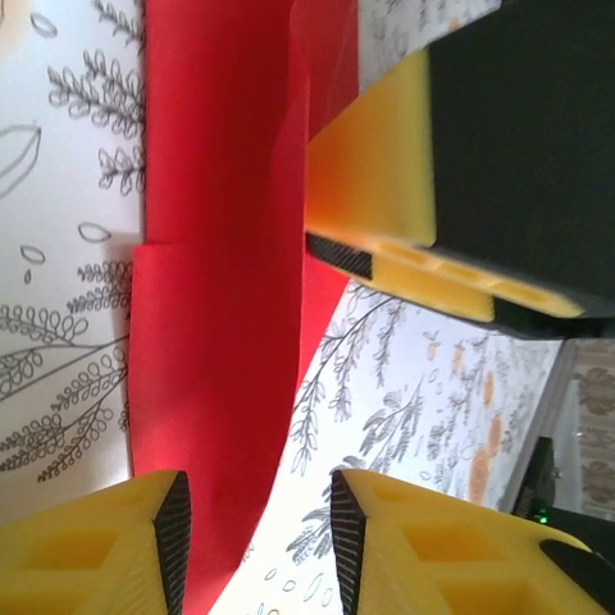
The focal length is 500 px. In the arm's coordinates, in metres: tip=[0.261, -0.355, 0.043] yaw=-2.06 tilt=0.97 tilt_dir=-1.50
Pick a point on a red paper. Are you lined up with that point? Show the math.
Red paper: pixel (235, 308)
Going straight down, the gripper lands at: (217, 478)
Error right in the picture: about 0.003 m
Error up in the picture: about 0.035 m
Picture right, in the arm's axes = (cos(yaw), sin(yaw)) = (cos(-2.06), sin(-2.06)) = (-0.470, -0.883)
Picture up, in the arm's axes = (-sin(yaw), cos(yaw)) = (0.883, -0.470)
Move = error right * picture right + error up * picture up = 0.003 * (-0.470, -0.883) + 0.035 * (0.883, -0.470) = (0.029, -0.019) m
New position = tip + move = (0.261, -0.355) + (0.029, -0.019) = (0.290, -0.374) m
Distance to move = sqrt(0.029^2 + (-0.019)^2) = 0.035 m
Lined up (within 0.02 m)? 0.035 >= 0.02, so no
